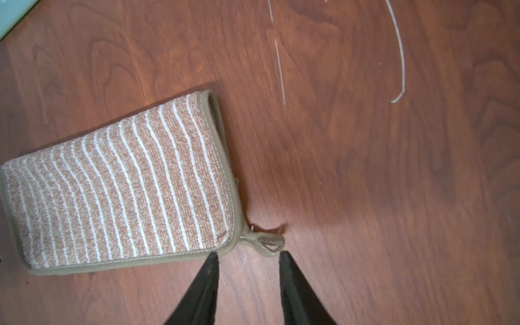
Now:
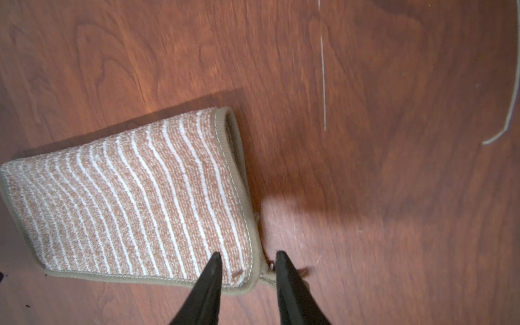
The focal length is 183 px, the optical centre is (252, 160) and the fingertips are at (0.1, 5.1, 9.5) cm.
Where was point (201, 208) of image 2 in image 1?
[189, 177]
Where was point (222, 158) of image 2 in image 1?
[206, 128]
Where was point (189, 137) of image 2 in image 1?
[180, 115]
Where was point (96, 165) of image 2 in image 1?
[99, 148]
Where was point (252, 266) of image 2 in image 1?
[234, 224]
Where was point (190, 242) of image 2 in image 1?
[179, 213]
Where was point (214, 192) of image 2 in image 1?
[200, 161]
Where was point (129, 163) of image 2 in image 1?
[128, 143]
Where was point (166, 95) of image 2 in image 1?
[162, 90]
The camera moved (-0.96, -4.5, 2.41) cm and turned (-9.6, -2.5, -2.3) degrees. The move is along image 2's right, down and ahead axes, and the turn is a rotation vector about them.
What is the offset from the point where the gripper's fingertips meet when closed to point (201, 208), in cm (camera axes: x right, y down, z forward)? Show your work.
In image 1: (189, 177)
Lens distortion: small
Corrected for the turn = (189, 177) rotated by (9.6, 2.5, 2.3) degrees = (198, 144)
Disparity in y = 144 - 208 = -64 px
Pixels from centre = 144 - 160 = -16 px
Depth = (focal length * move down - pixels from centre * move ahead) / disparity = (183 * (-4.5) - (-16) * 2.41) / (-64) = (-823.5 - (-38.56)) / (-64) = -784.94 / (-64) = 12.3 cm
Right of the camera: about -3.4 cm
Down from the camera: about 3.0 cm
Offset = (right, down, depth) - fingertips = (-3.4, 3.0, 12.3) - (0.1, 5.1, 9.5) = (-3.5, -2.1, 2.8) cm
Between the fingers? no
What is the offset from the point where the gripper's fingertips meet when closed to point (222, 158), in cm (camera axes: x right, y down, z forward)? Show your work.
In image 1: (206, 128)
Lens distortion: small
Corrected for the turn = (206, 128) rotated by (9.6, 2.5, 2.3) degrees = (215, 94)
Disparity in y = 94 - 158 = -64 px
Pixels from centre = 94 - 160 = -66 px
Depth = (focal length * move down - pixels from centre * move ahead) / disparity = (183 * (-4.5) - (-66) * 2.41) / (-64) = (-823.5 - (-159.06)) / (-64) = -664.44 / (-64) = 10.4 cm
Right of the camera = (x - centre x) * depth / focal length = (222 - 252) * 10.4 / 183 = -1.7 cm
Down from the camera = (y - centre y) * depth / focal length = (158 - 160) * 10.4 / 183 = -0.1 cm
Offset = (right, down, depth) - fingertips = (-1.7, -0.1, 10.4) - (0.1, 5.1, 9.5) = (-1.8, -5.2, 0.9) cm
Between the fingers? no
